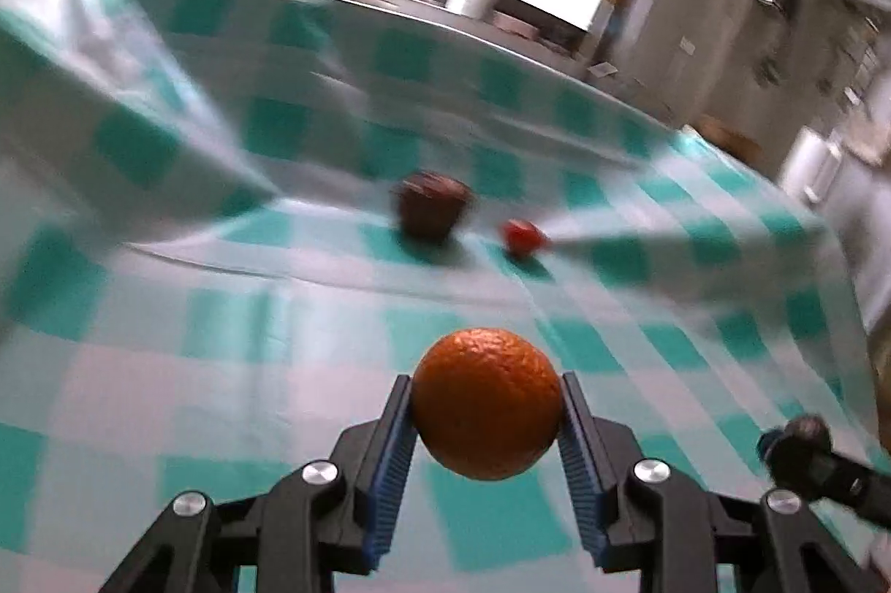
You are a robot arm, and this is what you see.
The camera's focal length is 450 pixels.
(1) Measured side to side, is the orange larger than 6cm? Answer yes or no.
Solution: no
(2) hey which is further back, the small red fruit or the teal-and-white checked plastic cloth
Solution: small red fruit
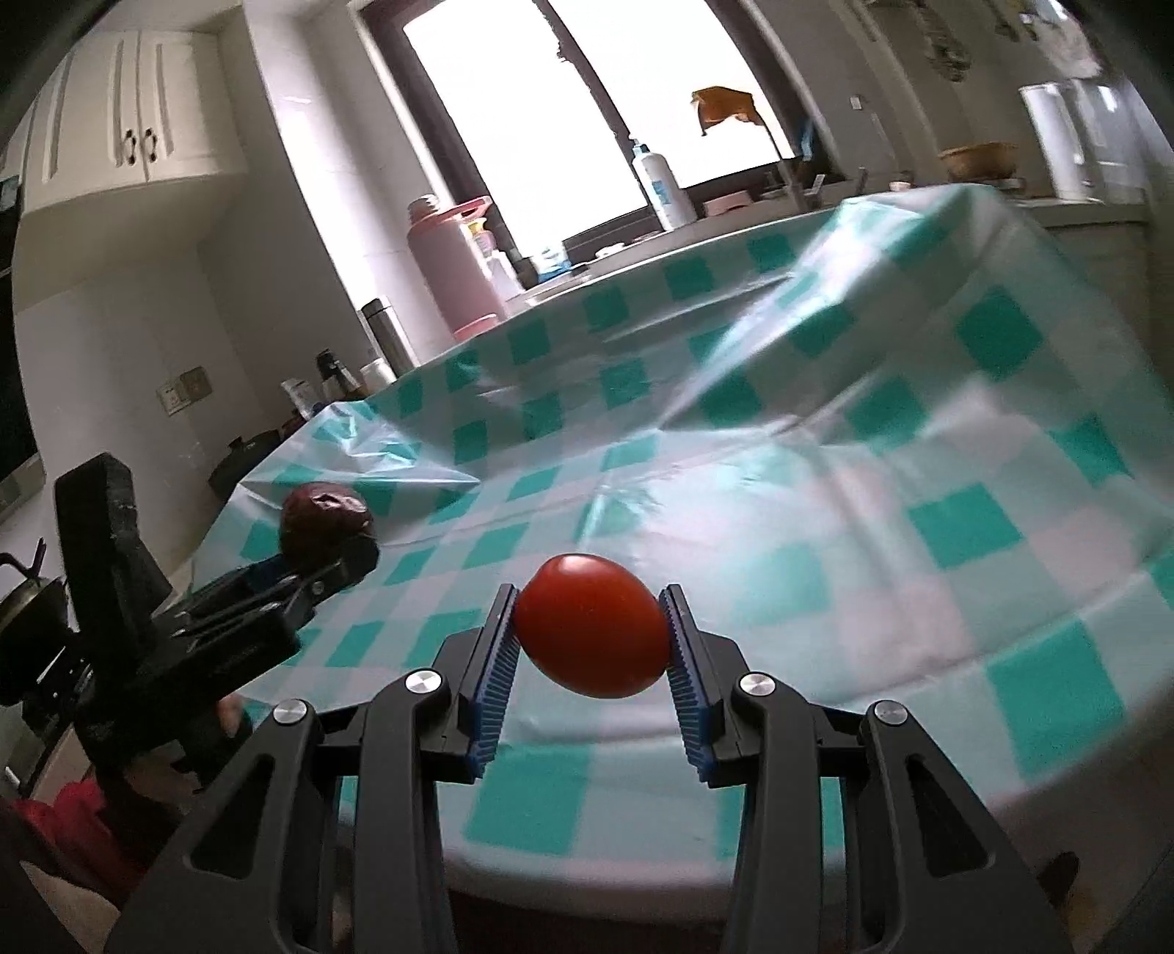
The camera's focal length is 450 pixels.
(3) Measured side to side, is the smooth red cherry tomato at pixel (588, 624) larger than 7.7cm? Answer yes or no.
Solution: no
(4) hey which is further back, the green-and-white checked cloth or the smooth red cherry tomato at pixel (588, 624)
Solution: green-and-white checked cloth
